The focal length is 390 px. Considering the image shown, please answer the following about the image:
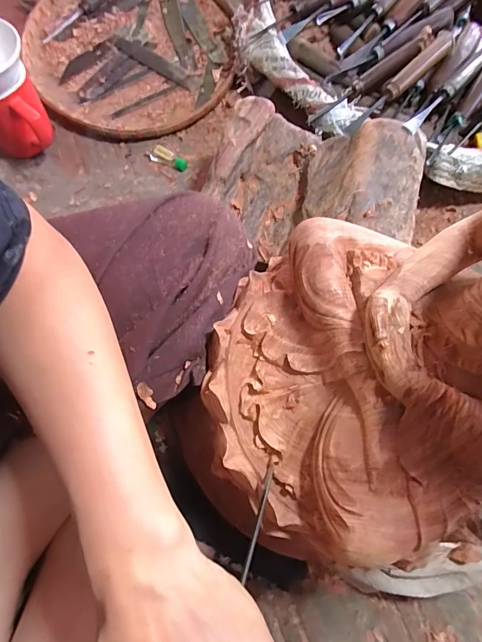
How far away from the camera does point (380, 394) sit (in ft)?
0.705

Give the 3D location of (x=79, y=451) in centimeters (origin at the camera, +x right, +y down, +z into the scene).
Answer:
(-8.5, 6.8, 20.2)

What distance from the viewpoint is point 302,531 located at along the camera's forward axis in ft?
0.779

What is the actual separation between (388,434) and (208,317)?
5.54 inches

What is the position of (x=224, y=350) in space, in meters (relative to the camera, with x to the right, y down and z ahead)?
(-0.011, 0.021, 0.270)

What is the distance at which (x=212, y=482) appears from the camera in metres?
0.313

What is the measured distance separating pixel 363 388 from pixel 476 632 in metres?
0.314

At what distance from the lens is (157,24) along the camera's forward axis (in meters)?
0.571

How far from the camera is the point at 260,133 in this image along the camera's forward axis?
40.8 cm

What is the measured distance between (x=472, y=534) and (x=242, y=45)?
0.558 meters

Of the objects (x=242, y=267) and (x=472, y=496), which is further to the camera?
(x=242, y=267)

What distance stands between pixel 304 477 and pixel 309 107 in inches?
15.86

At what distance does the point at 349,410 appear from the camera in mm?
229

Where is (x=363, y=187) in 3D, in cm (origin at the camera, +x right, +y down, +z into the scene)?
(11.8, -12.9, 37.3)

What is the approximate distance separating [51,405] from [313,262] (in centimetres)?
17.8

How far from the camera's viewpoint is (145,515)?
0.193m

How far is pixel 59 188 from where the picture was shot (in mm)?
491

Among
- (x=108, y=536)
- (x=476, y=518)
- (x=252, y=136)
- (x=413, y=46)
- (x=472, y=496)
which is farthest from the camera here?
(x=413, y=46)

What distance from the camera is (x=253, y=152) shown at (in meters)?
0.418

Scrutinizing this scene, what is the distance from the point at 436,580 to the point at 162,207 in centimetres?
38.9

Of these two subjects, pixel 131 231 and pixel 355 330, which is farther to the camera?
pixel 131 231

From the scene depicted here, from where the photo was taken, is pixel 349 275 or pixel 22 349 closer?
pixel 22 349

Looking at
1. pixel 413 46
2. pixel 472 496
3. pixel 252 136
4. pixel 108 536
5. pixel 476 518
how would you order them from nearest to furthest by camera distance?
pixel 108 536 → pixel 472 496 → pixel 476 518 → pixel 252 136 → pixel 413 46
